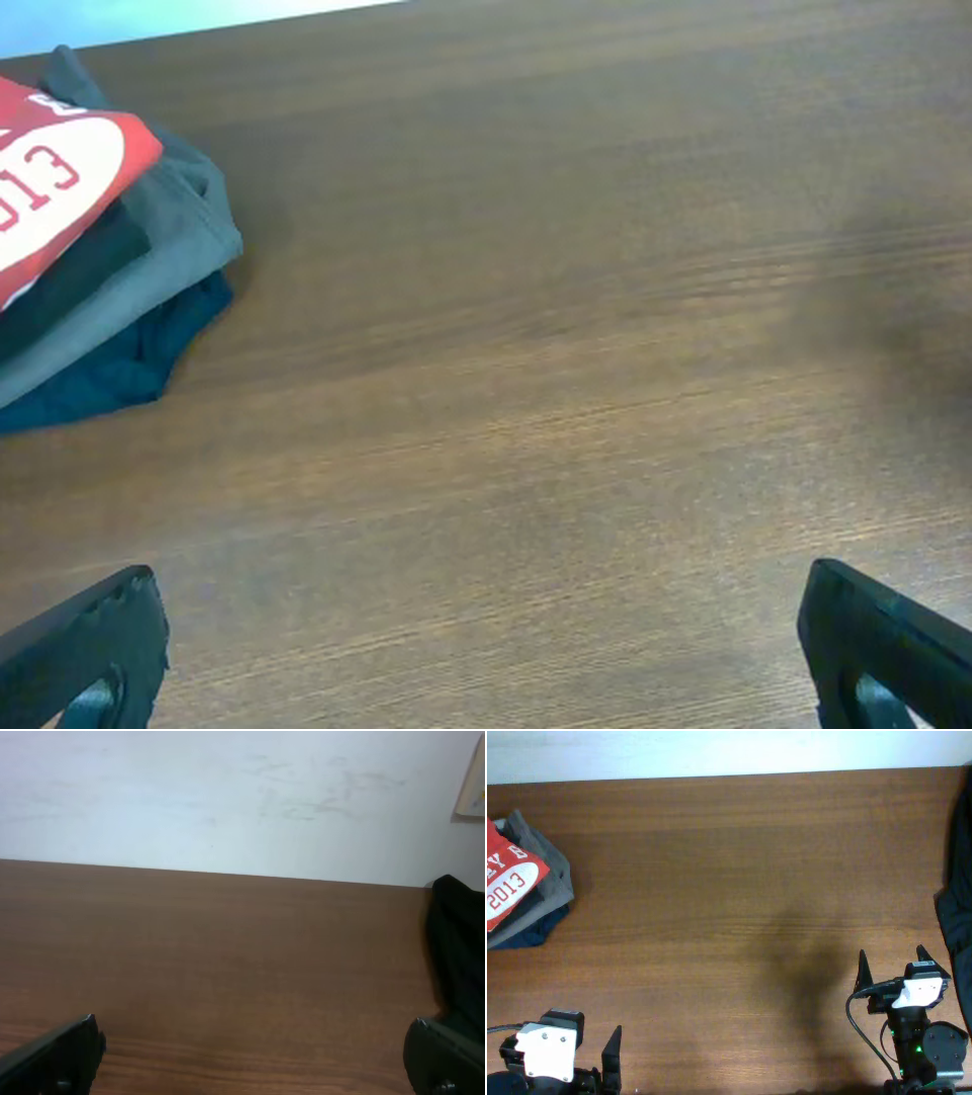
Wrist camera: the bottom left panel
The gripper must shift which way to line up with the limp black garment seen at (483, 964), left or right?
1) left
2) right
2
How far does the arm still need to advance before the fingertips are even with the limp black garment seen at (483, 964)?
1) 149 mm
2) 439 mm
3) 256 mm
3
